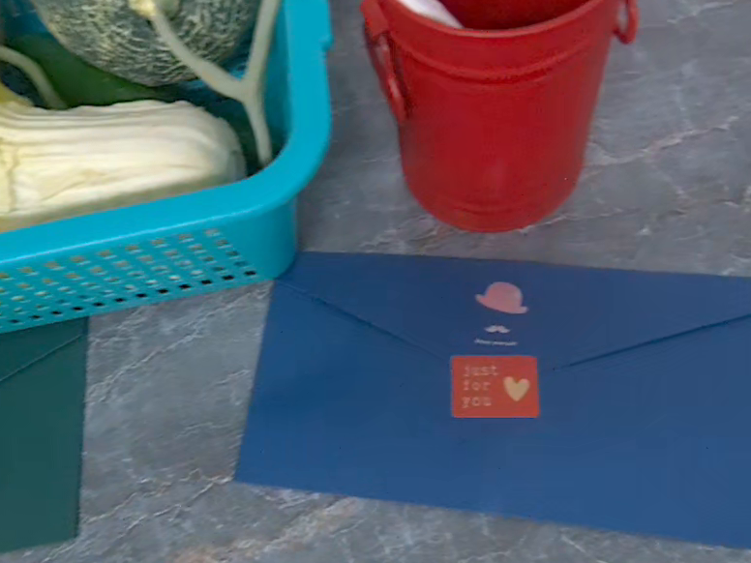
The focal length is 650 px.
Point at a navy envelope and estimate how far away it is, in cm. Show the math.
Pixel: (506, 411)
Opposite edges: (506, 515), (537, 263)
Apparent span = sqrt((537 - 506)^2 + (515 - 263)^2) = 254 px
Real span ≈ 10.8 cm
Distance from the camera = focal length * real span / apparent span = 650 * 10.8 / 254 = 27.6 cm
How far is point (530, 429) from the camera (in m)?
0.28
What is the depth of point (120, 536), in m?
0.29
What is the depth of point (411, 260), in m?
0.31
